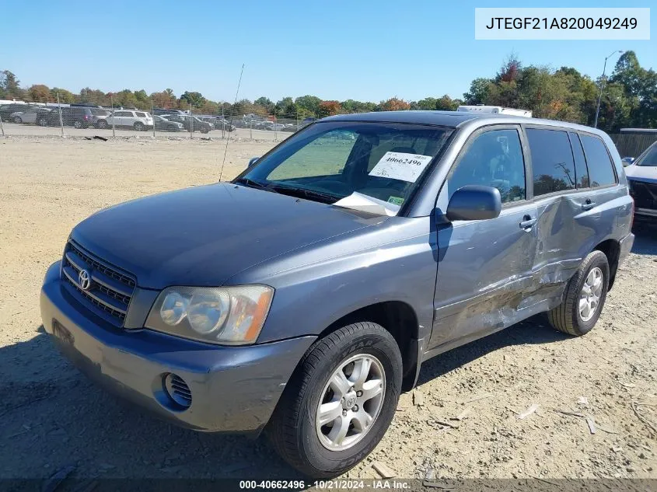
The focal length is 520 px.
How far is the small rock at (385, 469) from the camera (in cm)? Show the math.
Edges: (373, 462), (395, 477)
Real size ≈ 14.4 cm
Size in the image = √((395 - 373)² + (477 - 462)²) = 27 px
Distance from the camera = focal length × real size / size in the image = 520 × 14.4 / 27 = 277.3 cm
